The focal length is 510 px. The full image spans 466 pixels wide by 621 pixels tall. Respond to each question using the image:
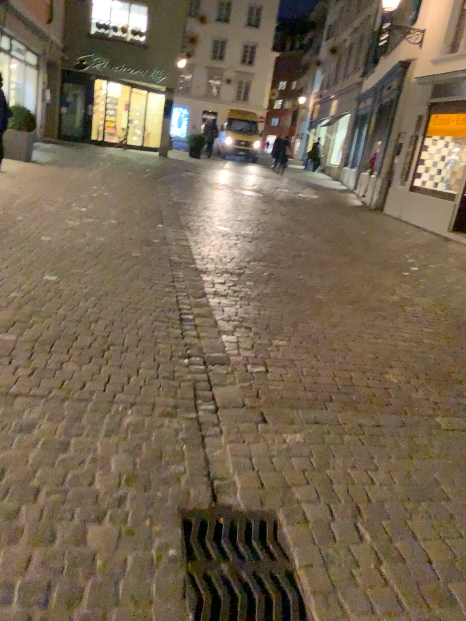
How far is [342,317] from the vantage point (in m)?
4.38

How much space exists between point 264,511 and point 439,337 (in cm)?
282

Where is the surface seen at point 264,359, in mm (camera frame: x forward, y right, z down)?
(3336, 210, 359)

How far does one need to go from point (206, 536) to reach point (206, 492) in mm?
209

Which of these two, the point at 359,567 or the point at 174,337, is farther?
the point at 174,337

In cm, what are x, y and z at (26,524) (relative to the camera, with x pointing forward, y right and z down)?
(169, -68, 73)

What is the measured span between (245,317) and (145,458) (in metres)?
2.00

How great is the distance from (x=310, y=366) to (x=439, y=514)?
53.5 inches

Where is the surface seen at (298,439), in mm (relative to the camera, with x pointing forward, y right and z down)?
(2479, 320, 654)

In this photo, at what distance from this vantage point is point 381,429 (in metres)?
2.69

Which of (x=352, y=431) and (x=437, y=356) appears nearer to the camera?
(x=352, y=431)

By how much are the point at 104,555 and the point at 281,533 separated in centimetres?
64

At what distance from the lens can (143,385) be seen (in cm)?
274

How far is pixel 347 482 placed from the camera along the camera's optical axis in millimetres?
2209

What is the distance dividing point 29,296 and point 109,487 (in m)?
2.07

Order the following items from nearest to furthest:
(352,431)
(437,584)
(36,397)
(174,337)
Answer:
(437,584) < (36,397) < (352,431) < (174,337)

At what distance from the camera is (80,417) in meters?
2.34

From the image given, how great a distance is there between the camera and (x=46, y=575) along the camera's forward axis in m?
1.52

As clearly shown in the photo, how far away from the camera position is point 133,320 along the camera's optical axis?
359 cm

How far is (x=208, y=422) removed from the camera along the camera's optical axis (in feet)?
8.25

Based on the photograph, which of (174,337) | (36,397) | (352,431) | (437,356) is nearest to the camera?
(36,397)

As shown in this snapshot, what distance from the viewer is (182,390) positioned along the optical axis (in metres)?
2.77
